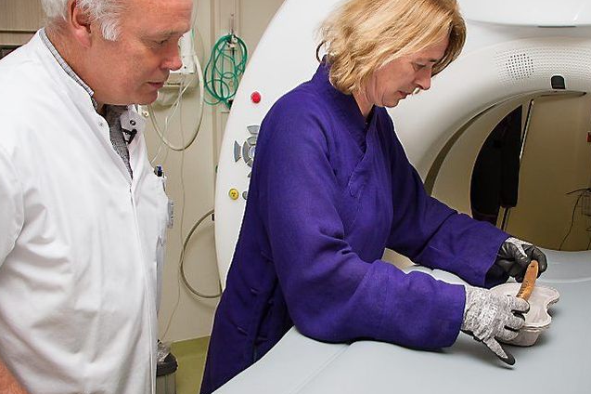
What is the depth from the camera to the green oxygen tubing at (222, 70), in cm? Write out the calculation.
Edge pixels: (237, 35), (211, 104)
Physical span across the line of sight ~ 28.9 cm
Apparent span = sqrt((237 - 211)**2 + (104 - 35)**2) = 74 px
Focal length ~ 640 px
Distance from the camera = focal length * physical span / apparent span = 640 * 28.9 / 74 = 249.9 cm
